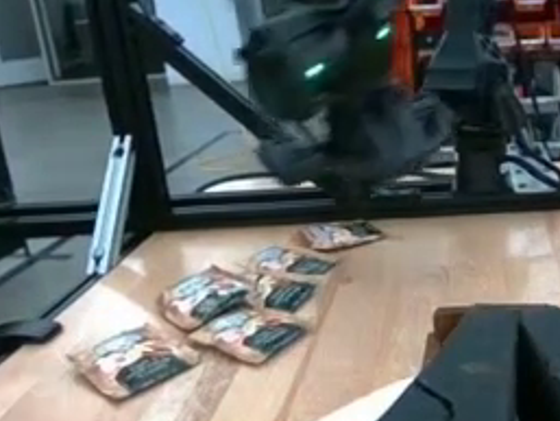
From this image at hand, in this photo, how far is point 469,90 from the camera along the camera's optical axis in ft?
2.169

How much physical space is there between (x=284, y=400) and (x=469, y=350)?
0.385 m

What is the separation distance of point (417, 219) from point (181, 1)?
4319 mm

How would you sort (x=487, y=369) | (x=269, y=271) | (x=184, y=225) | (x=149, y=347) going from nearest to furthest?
(x=487, y=369), (x=149, y=347), (x=269, y=271), (x=184, y=225)

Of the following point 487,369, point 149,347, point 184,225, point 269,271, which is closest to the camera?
point 487,369

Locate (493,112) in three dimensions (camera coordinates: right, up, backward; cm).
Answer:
(21.1, 9.8, -68.1)

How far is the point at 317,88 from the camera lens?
1.758 feet

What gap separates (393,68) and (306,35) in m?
0.096

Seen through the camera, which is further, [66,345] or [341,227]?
[341,227]

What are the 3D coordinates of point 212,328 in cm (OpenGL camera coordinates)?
(-4.7, -8.7, -55.2)

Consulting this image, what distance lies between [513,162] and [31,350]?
47.5 centimetres

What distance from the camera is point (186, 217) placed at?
2.577 feet

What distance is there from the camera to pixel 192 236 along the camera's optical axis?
2.501 feet

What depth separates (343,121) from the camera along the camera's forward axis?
1.908ft

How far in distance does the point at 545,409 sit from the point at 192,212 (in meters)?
0.714

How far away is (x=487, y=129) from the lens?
0.694 meters

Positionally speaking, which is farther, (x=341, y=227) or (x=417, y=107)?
(x=341, y=227)

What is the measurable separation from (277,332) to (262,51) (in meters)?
0.204

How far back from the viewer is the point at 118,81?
74.0 cm

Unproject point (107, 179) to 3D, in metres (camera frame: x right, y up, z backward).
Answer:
(-0.164, 0.031, -0.753)

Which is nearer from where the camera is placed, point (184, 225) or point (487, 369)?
point (487, 369)

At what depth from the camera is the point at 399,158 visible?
0.580 meters

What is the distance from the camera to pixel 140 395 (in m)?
0.490
